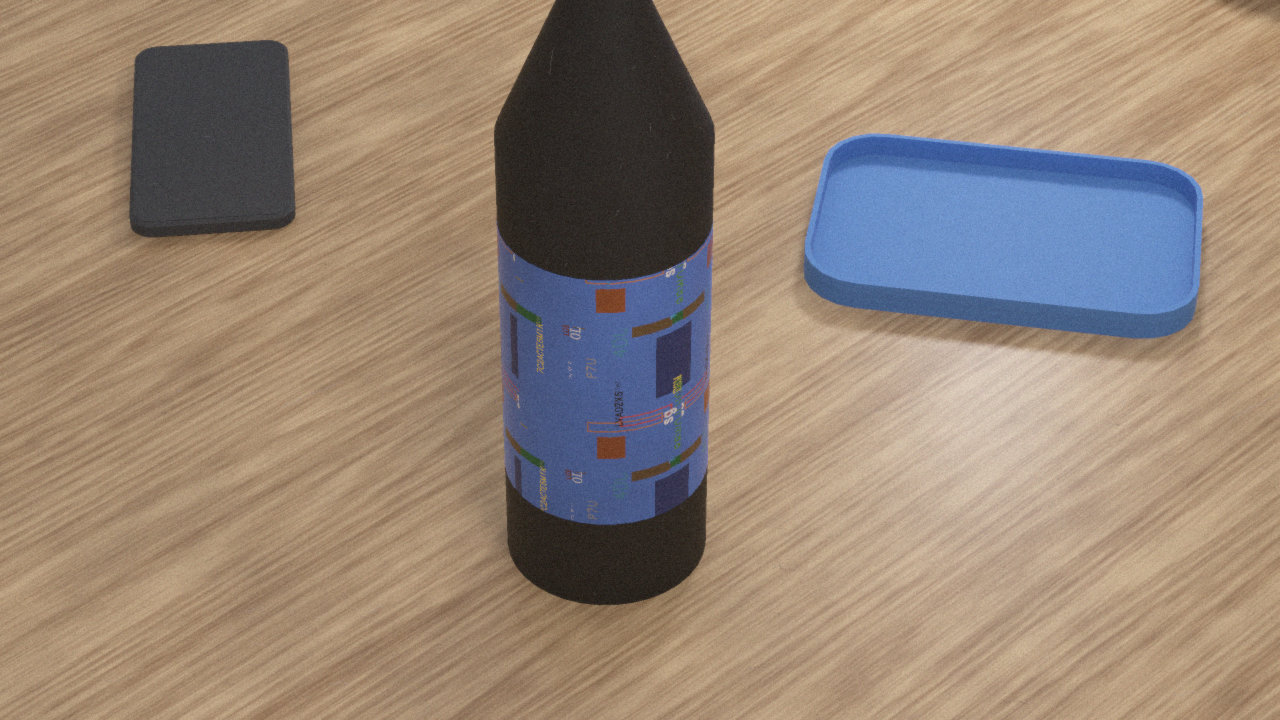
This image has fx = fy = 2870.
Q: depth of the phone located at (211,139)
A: 1.301 m
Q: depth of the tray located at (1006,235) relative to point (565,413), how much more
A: 0.237 m
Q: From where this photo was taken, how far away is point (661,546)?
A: 1.059 m
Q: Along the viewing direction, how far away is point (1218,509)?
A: 1.113 m
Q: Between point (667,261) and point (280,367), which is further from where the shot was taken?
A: Point (280,367)
